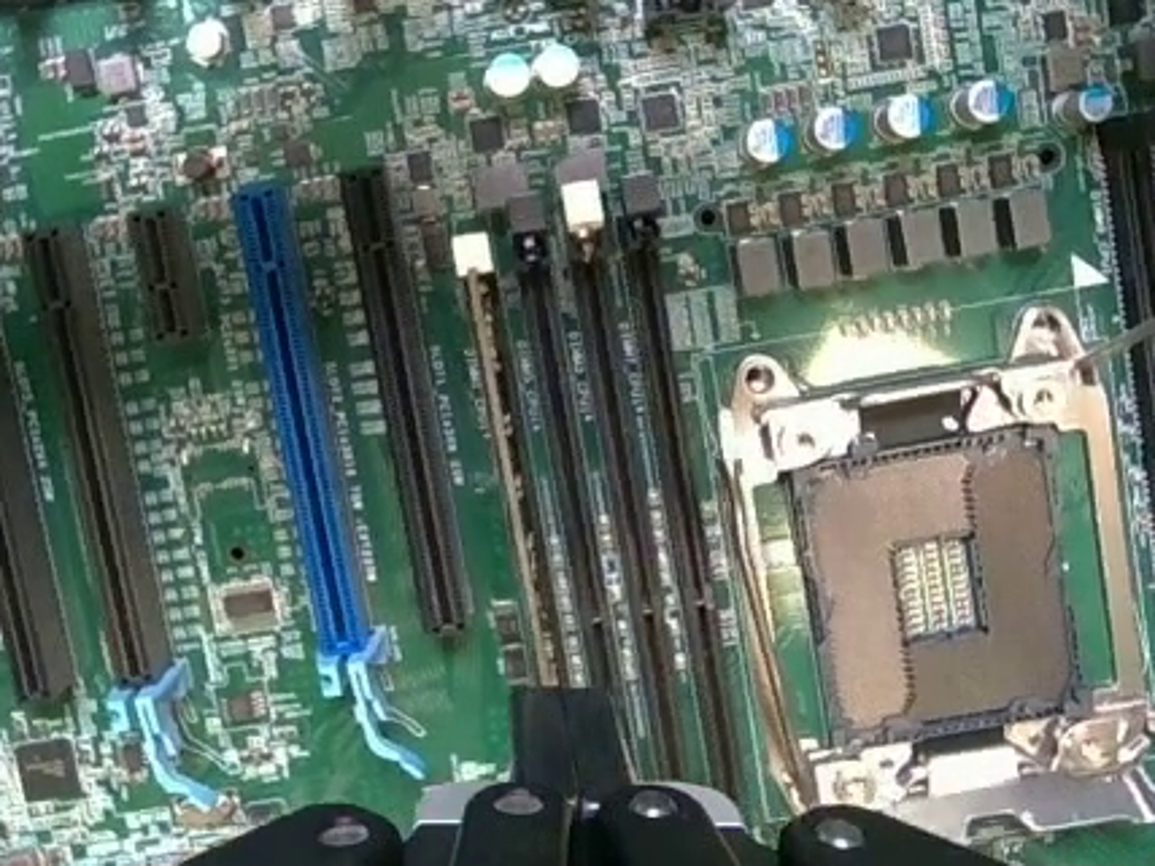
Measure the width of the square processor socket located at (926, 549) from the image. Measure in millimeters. 49 millimeters
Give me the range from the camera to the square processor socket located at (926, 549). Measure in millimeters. 210 millimeters
